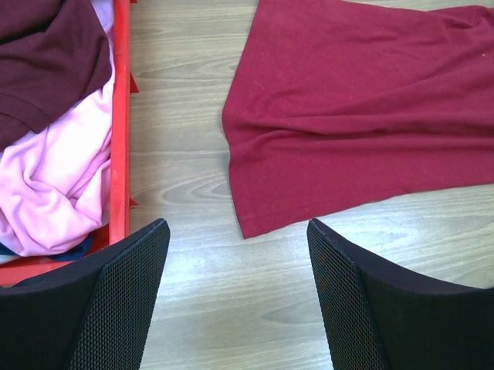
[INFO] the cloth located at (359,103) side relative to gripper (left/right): right
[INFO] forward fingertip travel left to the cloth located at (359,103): 0.259 meters
